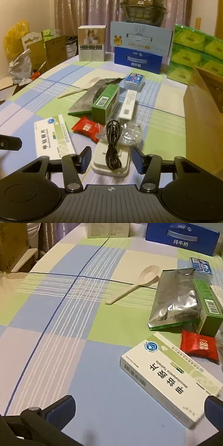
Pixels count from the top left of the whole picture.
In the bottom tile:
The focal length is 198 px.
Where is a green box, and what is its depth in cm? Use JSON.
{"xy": [208, 308], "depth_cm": 28.8}
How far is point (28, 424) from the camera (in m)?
0.074
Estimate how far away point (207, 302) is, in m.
0.299
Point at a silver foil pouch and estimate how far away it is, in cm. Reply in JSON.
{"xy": [175, 299], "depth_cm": 31.1}
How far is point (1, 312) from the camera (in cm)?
29.4
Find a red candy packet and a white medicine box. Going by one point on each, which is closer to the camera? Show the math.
Red candy packet: at (200, 344), depth ≈ 28.2 cm
White medicine box: at (170, 377), depth ≈ 23.2 cm
Comparison: 23.2 < 28.2
Answer: white medicine box
